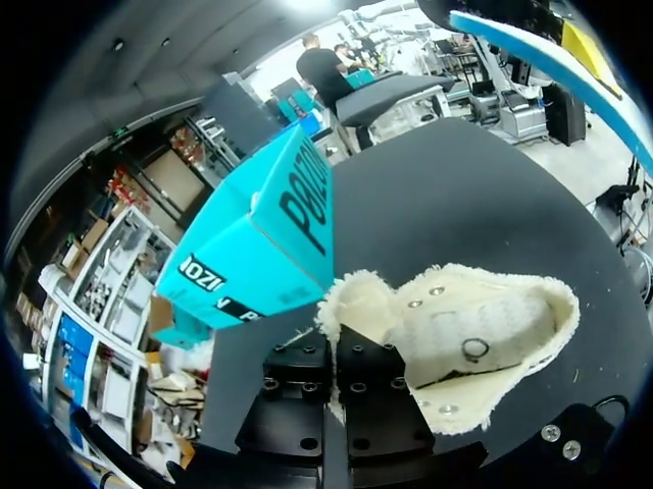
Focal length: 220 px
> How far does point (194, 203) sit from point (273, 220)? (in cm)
339.0
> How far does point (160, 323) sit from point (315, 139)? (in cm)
161.3
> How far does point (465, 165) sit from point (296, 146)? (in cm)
31.4
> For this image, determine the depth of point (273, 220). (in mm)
222
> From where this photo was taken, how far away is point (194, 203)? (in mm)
2786
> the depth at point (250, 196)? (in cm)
60.0
